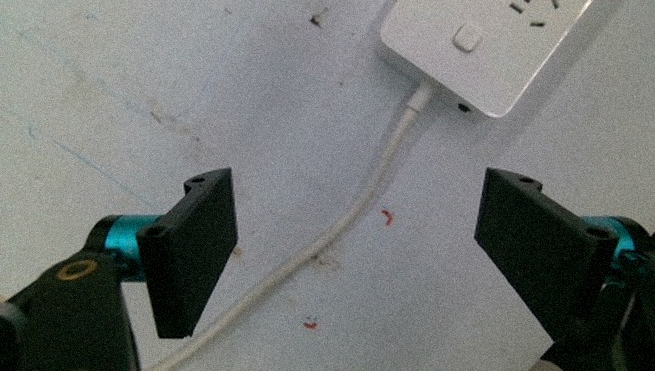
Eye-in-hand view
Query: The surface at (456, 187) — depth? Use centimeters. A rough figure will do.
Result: 22 centimeters
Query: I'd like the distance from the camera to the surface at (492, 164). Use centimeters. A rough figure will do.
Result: 22 centimeters
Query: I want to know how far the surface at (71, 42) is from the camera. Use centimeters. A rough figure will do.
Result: 23 centimeters
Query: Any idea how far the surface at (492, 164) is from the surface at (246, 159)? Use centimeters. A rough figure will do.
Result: 16 centimeters
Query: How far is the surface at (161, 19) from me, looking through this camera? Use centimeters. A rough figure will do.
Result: 22 centimeters
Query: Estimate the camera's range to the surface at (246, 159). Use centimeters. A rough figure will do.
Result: 23 centimeters
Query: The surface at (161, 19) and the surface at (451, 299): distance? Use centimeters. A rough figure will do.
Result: 27 centimeters
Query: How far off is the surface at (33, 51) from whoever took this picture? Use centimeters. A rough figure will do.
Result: 23 centimeters
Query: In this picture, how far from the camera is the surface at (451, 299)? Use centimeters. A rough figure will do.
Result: 23 centimeters
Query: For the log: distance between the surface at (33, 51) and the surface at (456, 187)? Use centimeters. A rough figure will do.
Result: 30 centimeters
